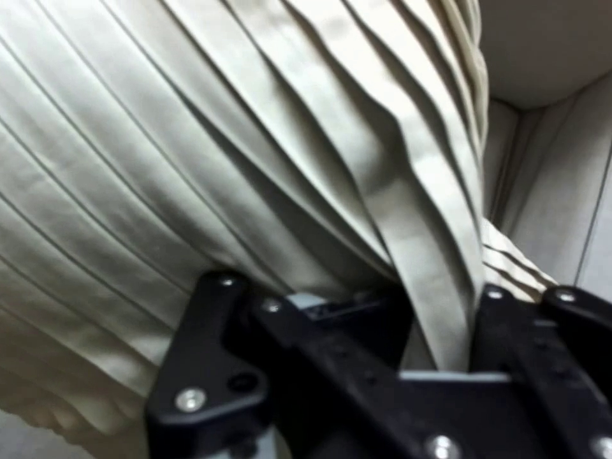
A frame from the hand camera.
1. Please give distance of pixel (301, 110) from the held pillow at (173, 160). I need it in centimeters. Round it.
3 centimeters
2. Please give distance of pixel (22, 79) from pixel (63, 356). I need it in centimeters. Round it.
7 centimeters
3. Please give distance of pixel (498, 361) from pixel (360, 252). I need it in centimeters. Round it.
4 centimeters
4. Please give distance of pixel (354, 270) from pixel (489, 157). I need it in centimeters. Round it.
50 centimeters
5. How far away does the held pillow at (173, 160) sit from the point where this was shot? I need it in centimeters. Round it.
11 centimeters
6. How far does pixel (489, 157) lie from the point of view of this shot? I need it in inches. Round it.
22 inches
